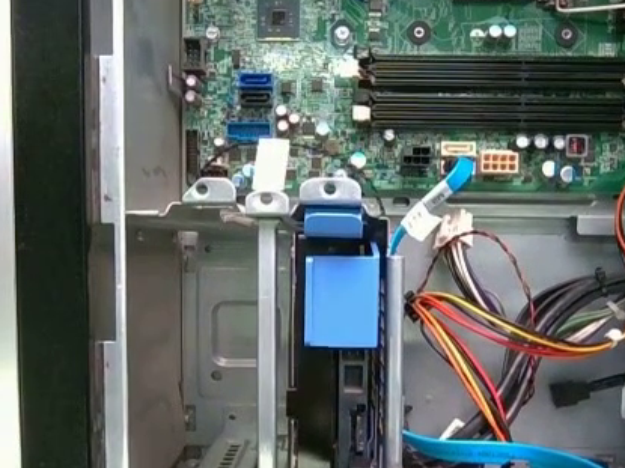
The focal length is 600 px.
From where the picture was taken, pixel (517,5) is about 31 centimeters away.
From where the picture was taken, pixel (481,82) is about 30 centimeters away.
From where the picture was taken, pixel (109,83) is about 16 centimeters away.
